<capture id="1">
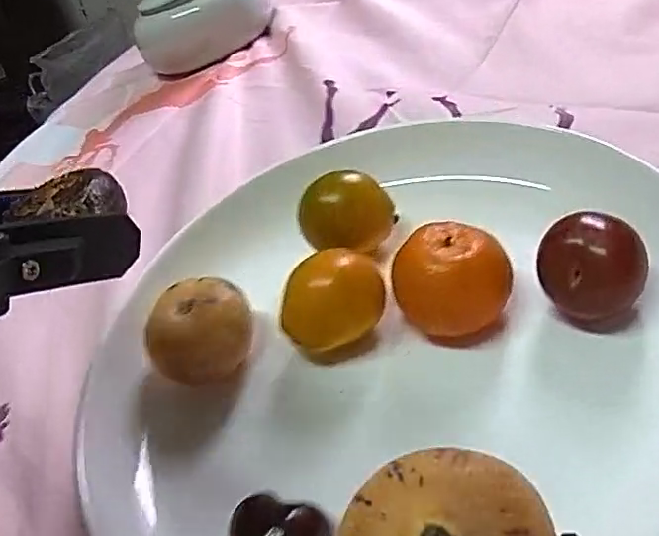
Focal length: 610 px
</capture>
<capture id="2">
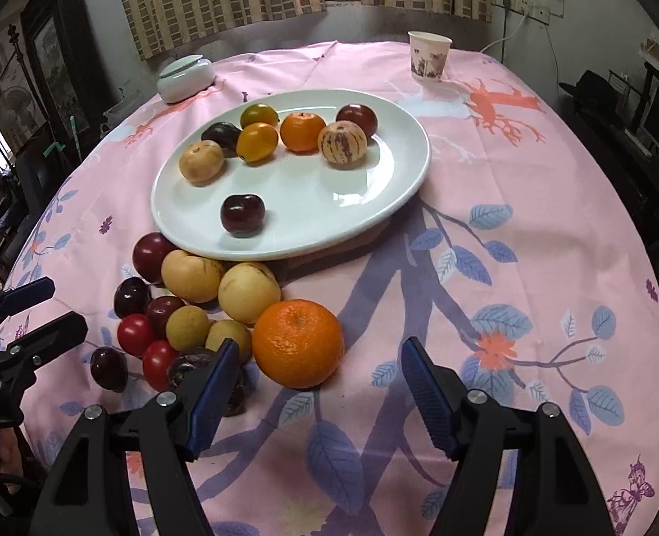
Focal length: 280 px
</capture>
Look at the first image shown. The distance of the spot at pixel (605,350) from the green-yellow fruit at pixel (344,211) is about 12 centimetres.
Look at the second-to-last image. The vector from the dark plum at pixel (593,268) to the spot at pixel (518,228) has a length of 6 centimetres.
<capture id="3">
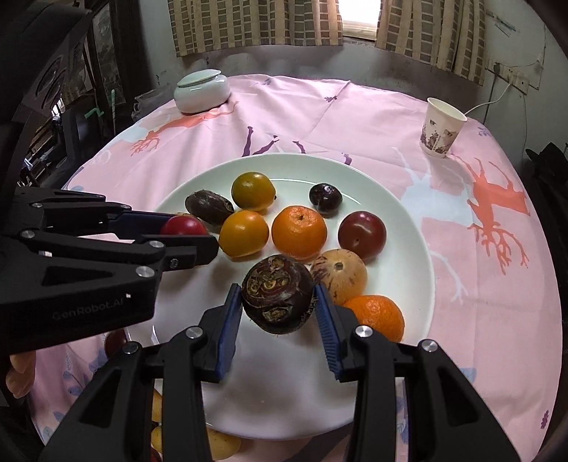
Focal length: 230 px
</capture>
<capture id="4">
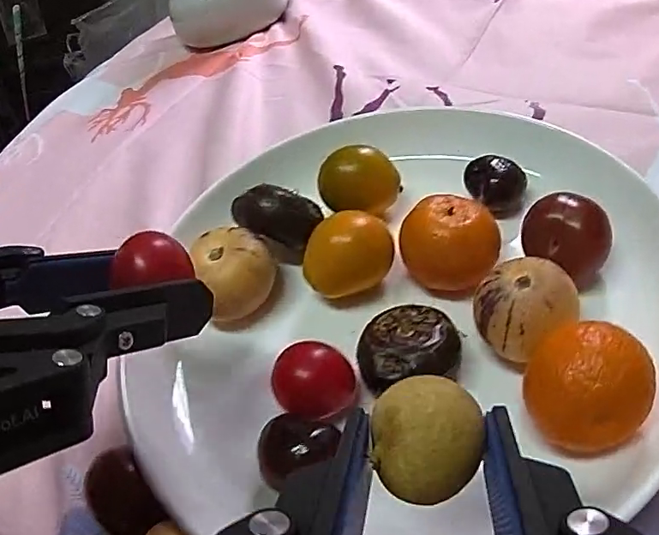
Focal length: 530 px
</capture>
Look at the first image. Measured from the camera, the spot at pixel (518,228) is 26 centimetres away.
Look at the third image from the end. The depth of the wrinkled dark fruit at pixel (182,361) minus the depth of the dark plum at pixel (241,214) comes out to -7 centimetres.
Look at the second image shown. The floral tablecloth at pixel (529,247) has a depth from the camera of 17 centimetres.
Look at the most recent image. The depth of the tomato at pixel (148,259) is 17 centimetres.
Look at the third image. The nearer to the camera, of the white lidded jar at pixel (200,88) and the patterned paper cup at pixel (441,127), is the patterned paper cup.
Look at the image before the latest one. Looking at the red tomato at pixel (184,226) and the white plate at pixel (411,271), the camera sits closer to the red tomato.
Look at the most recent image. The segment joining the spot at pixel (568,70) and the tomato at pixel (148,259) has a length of 34 centimetres.
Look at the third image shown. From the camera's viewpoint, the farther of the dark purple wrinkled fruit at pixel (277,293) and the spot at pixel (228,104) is the spot at pixel (228,104).
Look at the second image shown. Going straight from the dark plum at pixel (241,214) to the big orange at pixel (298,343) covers 11 centimetres.
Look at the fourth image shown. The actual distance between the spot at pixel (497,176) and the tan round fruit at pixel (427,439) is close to 18 centimetres.
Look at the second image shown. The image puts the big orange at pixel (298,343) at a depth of 12 centimetres.
